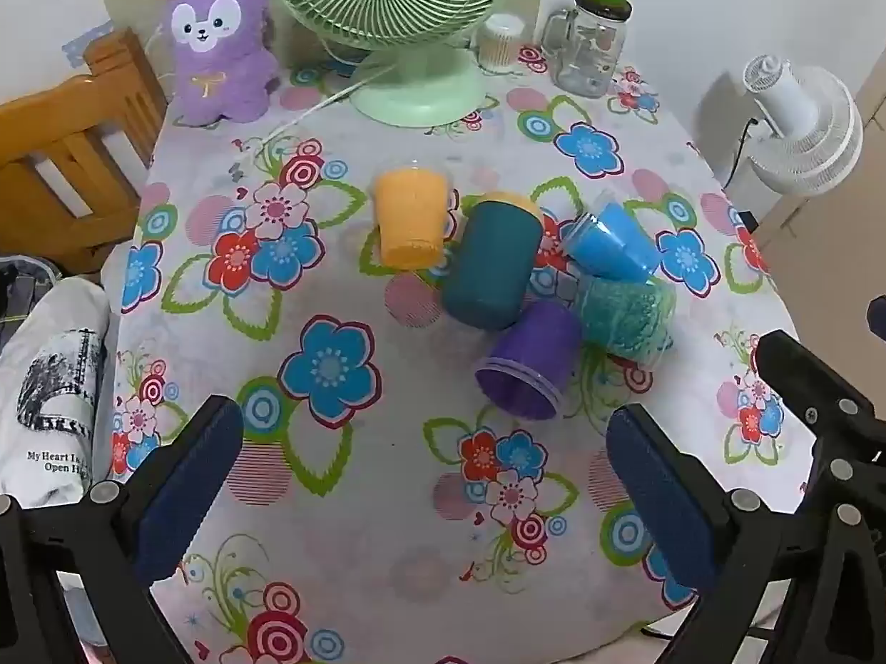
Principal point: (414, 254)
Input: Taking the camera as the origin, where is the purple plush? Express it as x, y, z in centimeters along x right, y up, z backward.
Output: (-23.0, 24.1, -43.9)
